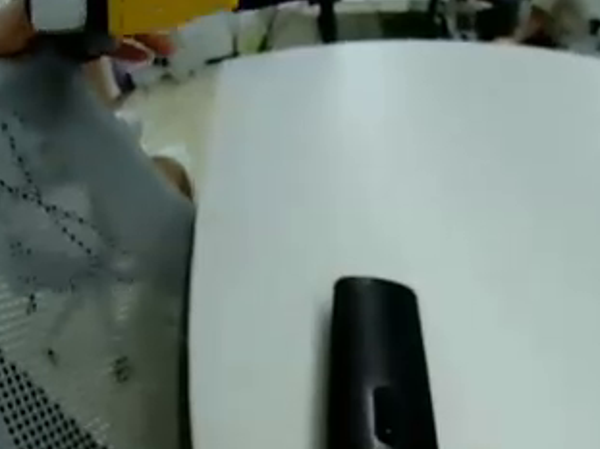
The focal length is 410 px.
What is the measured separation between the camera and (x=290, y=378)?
0.150 meters

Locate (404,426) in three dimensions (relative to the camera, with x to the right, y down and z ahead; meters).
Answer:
(0.029, 0.058, 0.104)

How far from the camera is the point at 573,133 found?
319 mm

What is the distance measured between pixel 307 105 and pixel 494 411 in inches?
13.59

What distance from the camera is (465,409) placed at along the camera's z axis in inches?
5.00

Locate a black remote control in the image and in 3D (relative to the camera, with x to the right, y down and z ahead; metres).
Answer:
(379, 413), at (0.022, 0.055, 0.108)

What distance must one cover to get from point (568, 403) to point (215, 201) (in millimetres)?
231

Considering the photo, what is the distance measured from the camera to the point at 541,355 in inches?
5.48

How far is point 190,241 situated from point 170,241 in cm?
1.8

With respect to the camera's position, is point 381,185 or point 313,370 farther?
point 381,185

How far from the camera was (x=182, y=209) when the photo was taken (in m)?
0.253

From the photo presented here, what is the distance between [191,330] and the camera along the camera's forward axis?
0.584ft

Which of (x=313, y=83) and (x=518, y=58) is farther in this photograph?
(x=518, y=58)

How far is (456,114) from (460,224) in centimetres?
18.4

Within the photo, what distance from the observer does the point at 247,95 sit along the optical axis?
1.506 feet

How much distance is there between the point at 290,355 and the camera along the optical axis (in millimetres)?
160

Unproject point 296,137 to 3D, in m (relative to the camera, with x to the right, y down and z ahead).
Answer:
(-0.005, -0.072, 0.336)

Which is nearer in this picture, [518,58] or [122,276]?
[122,276]
